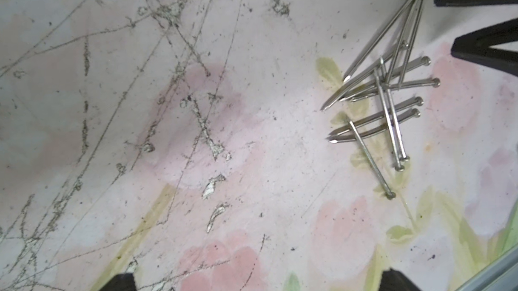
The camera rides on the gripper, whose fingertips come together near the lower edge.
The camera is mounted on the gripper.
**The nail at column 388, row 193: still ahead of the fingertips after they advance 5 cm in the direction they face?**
Yes

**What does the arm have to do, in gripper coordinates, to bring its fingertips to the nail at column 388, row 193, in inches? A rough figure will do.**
Right by 4 in, then down by 2 in, then forward by 4 in

